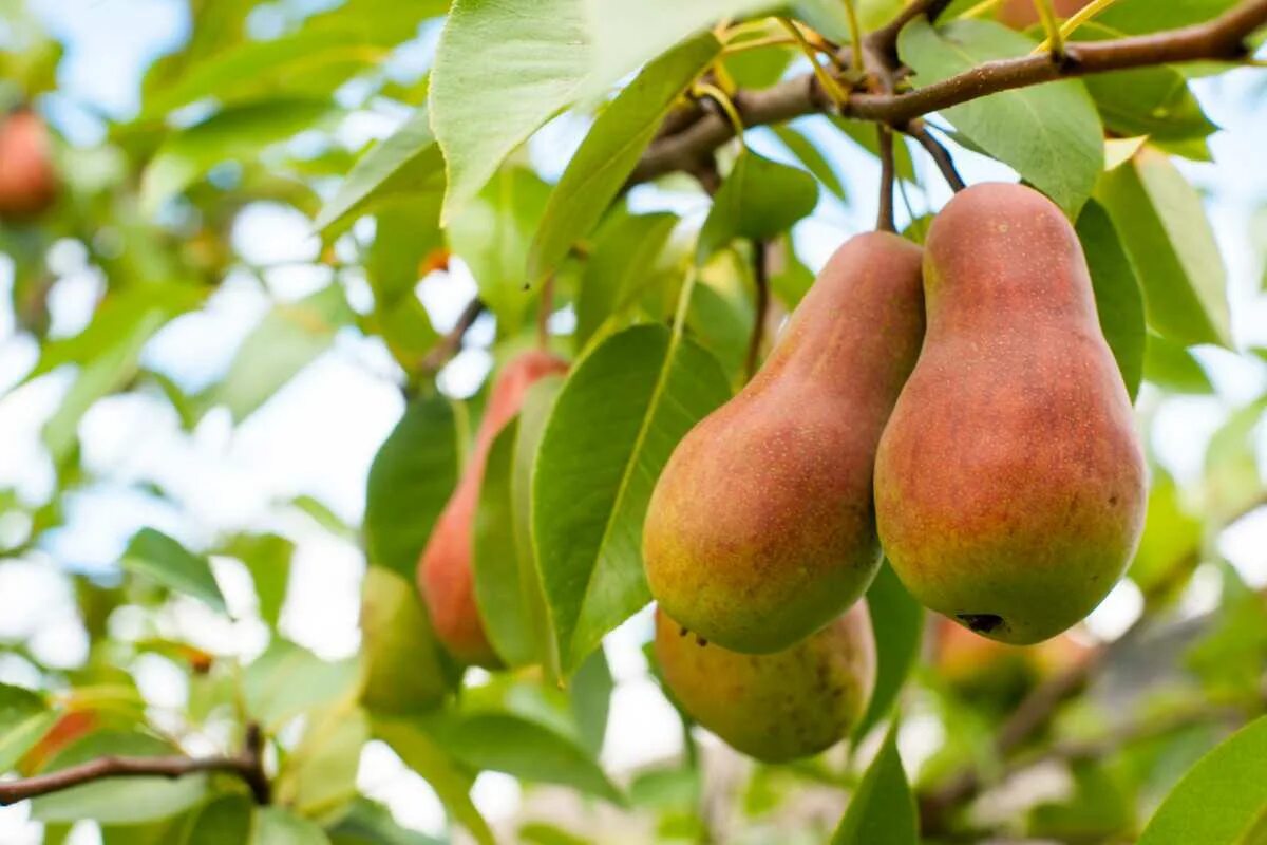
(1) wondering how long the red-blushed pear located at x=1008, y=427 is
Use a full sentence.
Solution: The real-world length of the red-blushed pear located at x=1008, y=427 comes to approximately 104 mm.
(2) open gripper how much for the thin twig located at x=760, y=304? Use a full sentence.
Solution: The true width of the thin twig located at x=760, y=304 is 4 mm.
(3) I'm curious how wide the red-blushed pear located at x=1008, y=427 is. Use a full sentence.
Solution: The red-blushed pear located at x=1008, y=427 has a width of 56 mm.
